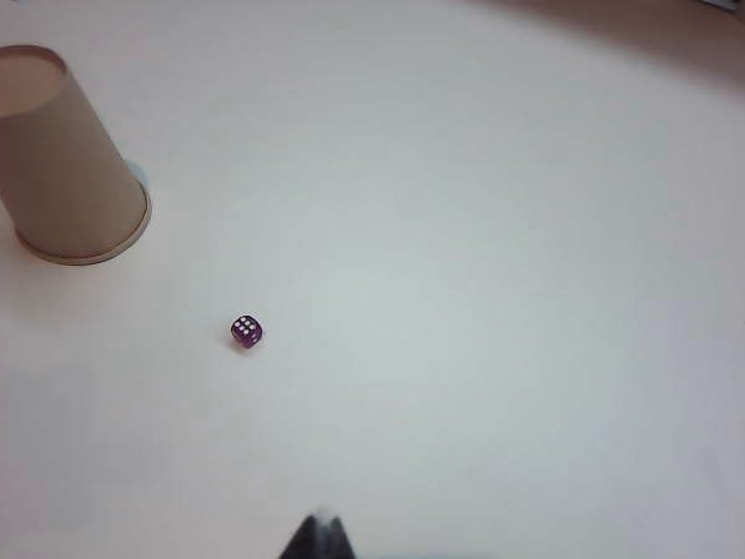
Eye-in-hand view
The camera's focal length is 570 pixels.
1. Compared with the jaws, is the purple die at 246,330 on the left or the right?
The answer is left.
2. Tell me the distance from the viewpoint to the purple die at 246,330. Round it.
It's 29 cm away.
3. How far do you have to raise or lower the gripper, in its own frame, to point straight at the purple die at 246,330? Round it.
You'd move 8 cm down.
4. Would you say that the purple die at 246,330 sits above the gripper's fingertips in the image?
Yes.
